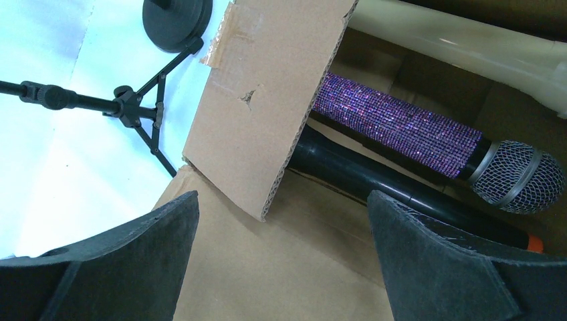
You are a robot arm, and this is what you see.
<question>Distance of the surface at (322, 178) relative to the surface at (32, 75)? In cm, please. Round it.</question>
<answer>approx 50 centimetres</answer>
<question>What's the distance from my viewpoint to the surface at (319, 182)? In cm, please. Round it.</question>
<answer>Looks like 27 centimetres.</answer>
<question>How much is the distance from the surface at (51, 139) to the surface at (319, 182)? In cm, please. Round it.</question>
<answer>51 centimetres</answer>
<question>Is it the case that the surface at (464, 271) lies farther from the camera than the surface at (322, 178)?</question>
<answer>no</answer>
